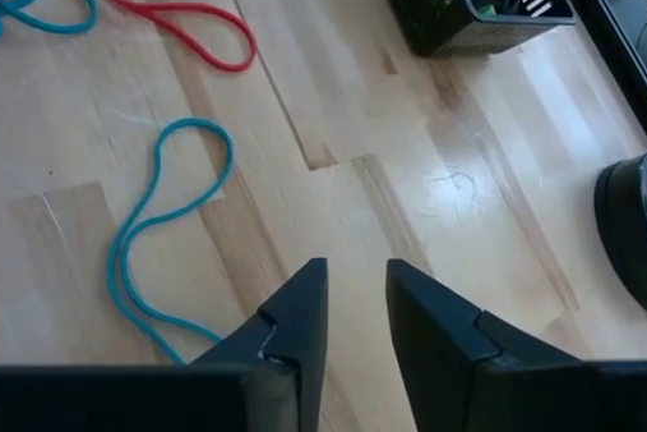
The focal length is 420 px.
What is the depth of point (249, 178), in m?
0.18
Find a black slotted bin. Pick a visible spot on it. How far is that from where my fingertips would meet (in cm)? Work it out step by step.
Where the fingertips would meet: pixel (368, 280), depth ≈ 10.9 cm
Black slotted bin: pixel (447, 28), depth ≈ 23.6 cm
Forward = object depth - fingertip depth = 23.6 - 10.9 = 12.7 cm
Right of the fingertips ≈ 5.7 cm
Down from the fingertips ≈ -12.1 cm
Distance = √(forward² + right² + down²) = √(12.7² + 5.7² + (-12.1)²) = 18.4 cm
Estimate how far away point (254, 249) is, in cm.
17.4
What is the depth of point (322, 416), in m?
0.16
